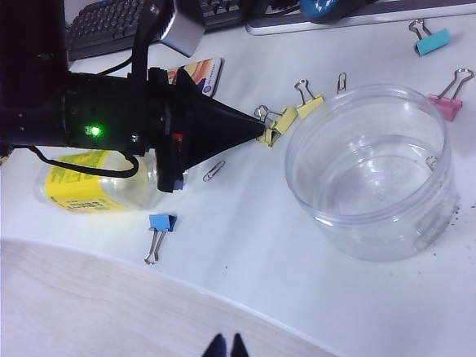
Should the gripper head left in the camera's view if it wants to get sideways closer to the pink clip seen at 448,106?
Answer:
No.
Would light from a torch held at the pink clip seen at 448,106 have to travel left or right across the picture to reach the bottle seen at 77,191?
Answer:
Left.
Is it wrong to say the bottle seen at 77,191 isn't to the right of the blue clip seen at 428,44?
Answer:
No.
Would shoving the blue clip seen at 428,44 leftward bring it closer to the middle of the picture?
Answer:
Yes.
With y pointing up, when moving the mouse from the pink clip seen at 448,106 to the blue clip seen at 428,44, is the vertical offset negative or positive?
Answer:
Positive.
